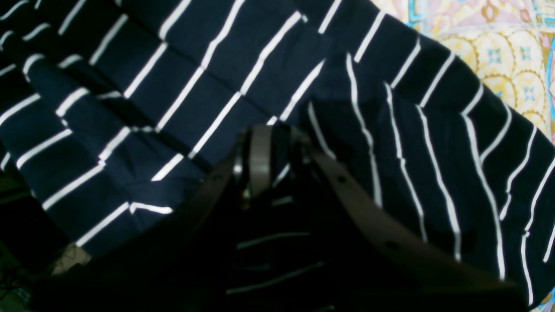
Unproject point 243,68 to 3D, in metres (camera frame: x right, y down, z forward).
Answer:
(-0.020, -0.050, 0.135)

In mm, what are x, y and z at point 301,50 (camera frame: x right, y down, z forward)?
(13, -60, 135)

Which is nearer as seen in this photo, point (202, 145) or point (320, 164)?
point (320, 164)

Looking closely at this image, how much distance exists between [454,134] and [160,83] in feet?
0.59

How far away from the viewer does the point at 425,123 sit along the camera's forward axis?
0.478 ft

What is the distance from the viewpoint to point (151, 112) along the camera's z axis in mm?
135

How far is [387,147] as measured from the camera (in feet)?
0.47

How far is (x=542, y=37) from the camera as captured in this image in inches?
5.98

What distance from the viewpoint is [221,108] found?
137 mm

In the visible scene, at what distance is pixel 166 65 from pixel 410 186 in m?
0.16

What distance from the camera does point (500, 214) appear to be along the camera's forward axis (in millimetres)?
155

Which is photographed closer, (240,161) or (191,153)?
(240,161)

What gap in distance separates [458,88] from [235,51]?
0.440 feet

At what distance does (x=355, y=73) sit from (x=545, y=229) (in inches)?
7.02

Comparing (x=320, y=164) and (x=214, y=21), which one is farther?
(x=214, y=21)

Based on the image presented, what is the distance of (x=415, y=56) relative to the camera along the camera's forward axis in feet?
0.46

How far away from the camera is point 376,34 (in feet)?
0.45

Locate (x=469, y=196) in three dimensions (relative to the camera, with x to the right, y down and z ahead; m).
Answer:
(0.123, 0.026, 0.151)

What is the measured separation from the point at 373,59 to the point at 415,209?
0.10 metres

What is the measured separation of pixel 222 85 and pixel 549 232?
0.25m

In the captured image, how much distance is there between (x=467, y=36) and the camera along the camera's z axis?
0.490ft
